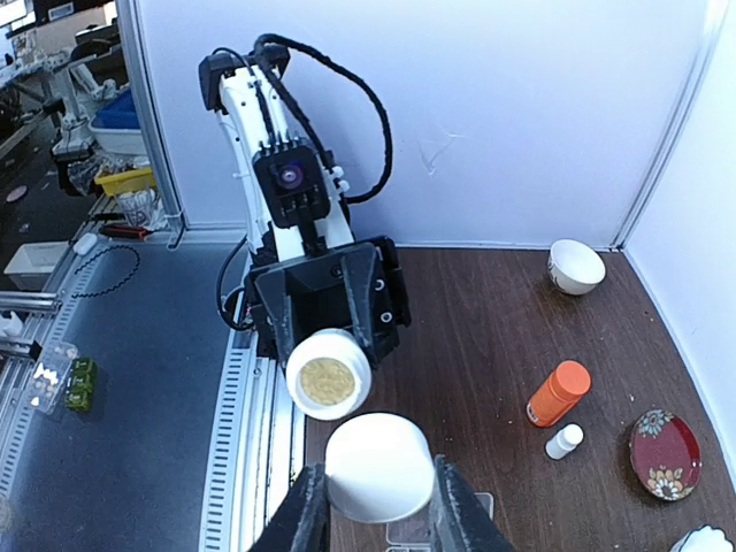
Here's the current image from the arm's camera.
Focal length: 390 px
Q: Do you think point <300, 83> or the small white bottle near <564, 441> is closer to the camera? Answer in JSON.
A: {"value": "small white bottle near <564, 441>"}
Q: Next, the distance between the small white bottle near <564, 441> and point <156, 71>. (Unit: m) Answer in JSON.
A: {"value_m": 0.826}
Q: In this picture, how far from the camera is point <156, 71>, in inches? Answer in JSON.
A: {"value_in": 20.4}
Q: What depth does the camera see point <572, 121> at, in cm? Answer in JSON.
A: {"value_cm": 63.4}
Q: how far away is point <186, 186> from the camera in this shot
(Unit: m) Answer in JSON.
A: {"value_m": 0.684}
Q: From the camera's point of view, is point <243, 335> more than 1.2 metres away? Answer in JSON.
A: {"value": false}
